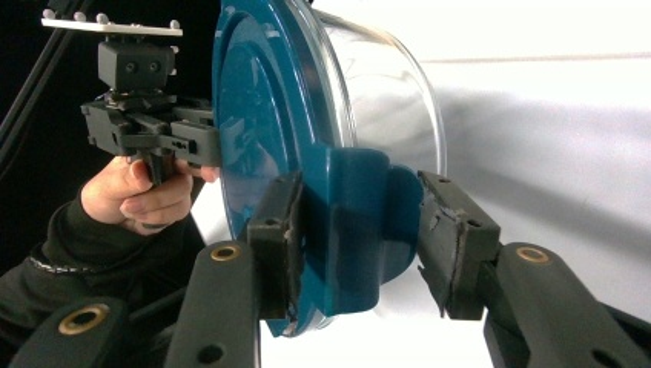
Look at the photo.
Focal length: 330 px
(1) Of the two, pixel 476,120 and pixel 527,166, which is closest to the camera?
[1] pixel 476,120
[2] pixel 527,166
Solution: 2
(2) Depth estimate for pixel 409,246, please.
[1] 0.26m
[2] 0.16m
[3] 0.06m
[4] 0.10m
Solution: 4
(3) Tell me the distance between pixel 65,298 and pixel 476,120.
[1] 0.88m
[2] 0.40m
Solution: 2
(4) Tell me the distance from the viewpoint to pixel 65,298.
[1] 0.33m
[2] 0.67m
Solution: 1
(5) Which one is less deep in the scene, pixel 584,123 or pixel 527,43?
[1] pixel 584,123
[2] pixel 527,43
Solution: 1
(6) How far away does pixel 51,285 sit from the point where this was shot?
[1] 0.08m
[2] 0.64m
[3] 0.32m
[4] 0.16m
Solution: 3
